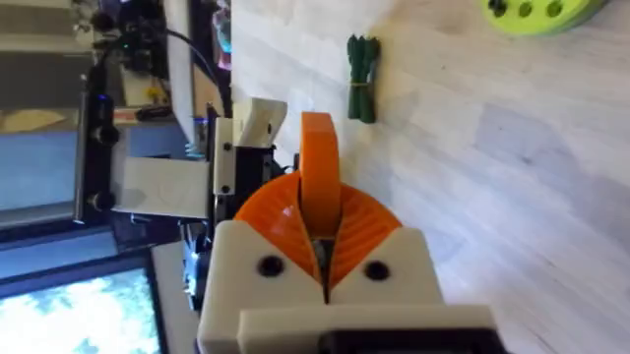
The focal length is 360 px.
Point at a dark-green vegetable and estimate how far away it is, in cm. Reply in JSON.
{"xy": [361, 78], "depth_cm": 40.7}
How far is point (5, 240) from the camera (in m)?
2.929
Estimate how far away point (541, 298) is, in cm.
27.1
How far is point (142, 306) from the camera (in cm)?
292.2
